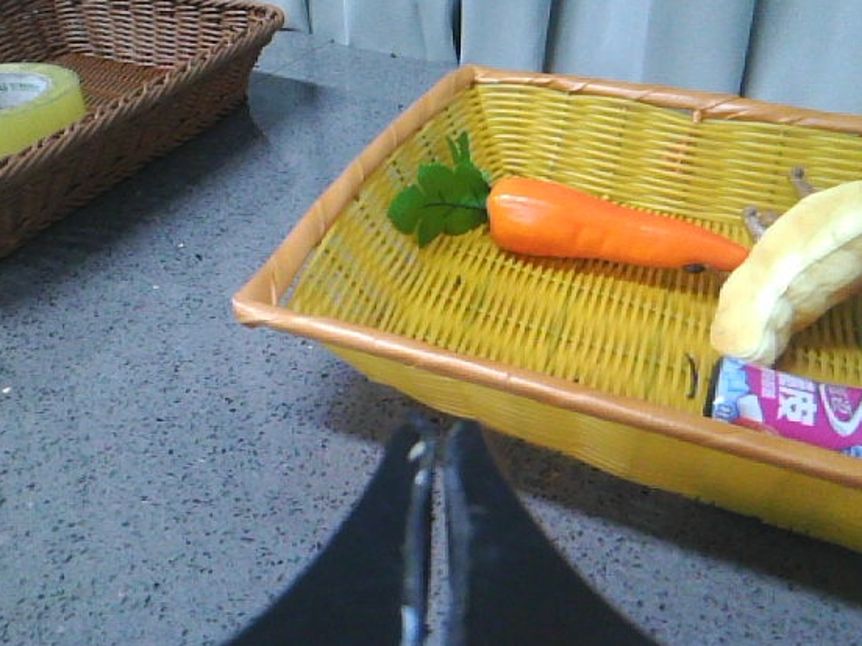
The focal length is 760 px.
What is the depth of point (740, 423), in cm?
27.2
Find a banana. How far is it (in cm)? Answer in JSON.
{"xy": [819, 259], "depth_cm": 34.2}
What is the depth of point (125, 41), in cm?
63.9
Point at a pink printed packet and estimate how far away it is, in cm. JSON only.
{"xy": [803, 408], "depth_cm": 27.1}
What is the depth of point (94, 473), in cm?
30.4
